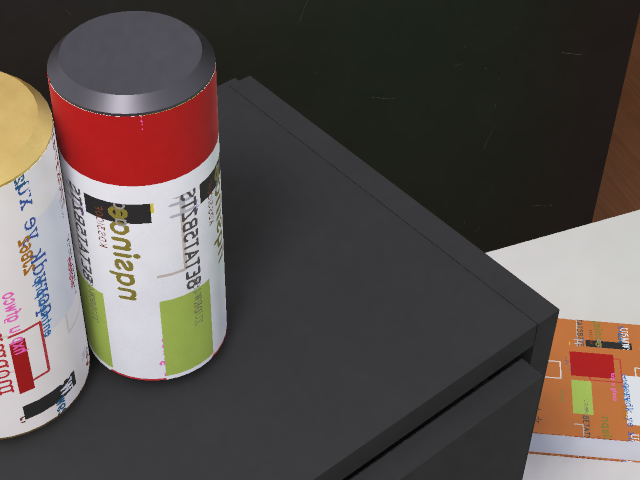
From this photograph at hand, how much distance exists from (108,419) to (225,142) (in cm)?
16.2

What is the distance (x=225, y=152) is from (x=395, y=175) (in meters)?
0.95

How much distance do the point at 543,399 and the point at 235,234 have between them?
1.791 ft

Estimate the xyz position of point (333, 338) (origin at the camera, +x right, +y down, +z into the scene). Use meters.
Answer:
(0.005, 0.038, 0.503)

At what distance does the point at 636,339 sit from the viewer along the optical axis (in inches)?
42.42

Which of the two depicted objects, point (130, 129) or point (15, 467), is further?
point (15, 467)

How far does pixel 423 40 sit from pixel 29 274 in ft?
3.38

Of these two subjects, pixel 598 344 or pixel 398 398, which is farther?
pixel 598 344

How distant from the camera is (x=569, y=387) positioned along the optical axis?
1039 mm

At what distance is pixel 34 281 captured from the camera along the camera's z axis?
41.9 cm

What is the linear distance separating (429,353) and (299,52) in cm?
88.2

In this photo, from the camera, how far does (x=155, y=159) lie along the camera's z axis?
0.41m

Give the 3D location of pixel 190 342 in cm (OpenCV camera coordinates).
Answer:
(-4.7, 3.7, 47.1)

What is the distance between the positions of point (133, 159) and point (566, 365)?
0.71 metres

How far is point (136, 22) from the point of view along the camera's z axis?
0.42 m

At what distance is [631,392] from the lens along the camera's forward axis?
1.04 metres

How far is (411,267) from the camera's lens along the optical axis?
1.744 ft

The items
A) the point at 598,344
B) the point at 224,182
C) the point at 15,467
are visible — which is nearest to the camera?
the point at 15,467

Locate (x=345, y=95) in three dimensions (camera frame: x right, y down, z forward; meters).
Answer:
(0.028, -0.157, 1.409)

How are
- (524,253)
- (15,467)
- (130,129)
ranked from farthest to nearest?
(524,253)
(15,467)
(130,129)

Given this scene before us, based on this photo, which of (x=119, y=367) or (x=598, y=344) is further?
(x=598, y=344)

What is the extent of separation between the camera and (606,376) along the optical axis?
3.438 feet

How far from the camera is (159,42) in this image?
0.41 metres
